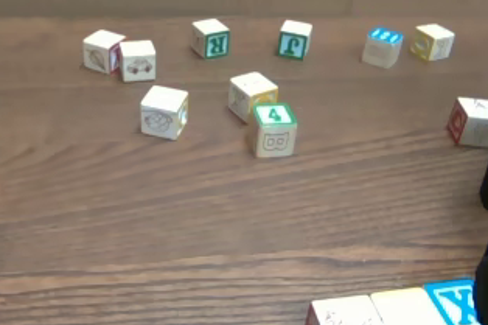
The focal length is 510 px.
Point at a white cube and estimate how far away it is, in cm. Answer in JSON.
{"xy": [167, 101], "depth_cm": 39.8}
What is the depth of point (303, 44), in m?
0.53
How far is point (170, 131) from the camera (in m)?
0.40
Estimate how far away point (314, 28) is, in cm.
61.5
